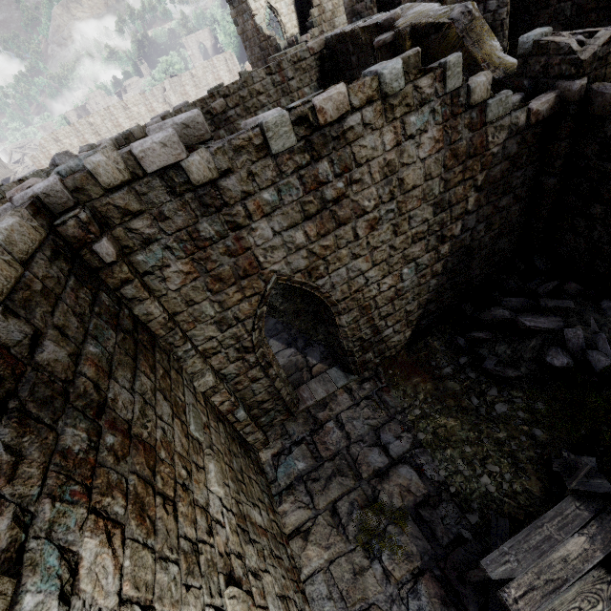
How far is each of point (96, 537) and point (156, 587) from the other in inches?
30.4

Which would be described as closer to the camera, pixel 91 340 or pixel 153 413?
pixel 91 340

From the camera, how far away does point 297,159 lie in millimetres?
4805

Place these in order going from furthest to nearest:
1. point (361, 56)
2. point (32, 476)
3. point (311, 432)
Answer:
1. point (361, 56)
2. point (311, 432)
3. point (32, 476)

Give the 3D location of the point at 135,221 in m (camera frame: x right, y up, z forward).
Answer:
(-2.47, 1.21, 4.42)

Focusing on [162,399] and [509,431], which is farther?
[509,431]

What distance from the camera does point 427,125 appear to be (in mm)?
5340

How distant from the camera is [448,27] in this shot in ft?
24.6

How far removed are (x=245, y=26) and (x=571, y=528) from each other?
2788cm

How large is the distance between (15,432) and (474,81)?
293 inches

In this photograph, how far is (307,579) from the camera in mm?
5789

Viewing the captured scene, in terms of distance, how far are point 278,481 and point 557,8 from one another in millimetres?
17472

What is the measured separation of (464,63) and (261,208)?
6993 millimetres

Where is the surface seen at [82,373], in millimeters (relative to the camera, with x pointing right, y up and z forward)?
(-2200, -674, 3016)

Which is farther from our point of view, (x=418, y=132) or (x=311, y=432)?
(x=311, y=432)

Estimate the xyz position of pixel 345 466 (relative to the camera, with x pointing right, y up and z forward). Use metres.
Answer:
(0.91, -3.69, 7.00)

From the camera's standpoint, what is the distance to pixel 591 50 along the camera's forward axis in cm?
533

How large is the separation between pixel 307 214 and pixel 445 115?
2984 mm

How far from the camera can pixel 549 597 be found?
4.23 meters

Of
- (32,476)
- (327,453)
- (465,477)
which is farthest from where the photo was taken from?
(327,453)

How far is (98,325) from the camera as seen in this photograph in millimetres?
3695

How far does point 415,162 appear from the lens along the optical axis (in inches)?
221

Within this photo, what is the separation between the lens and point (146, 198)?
4.32 m
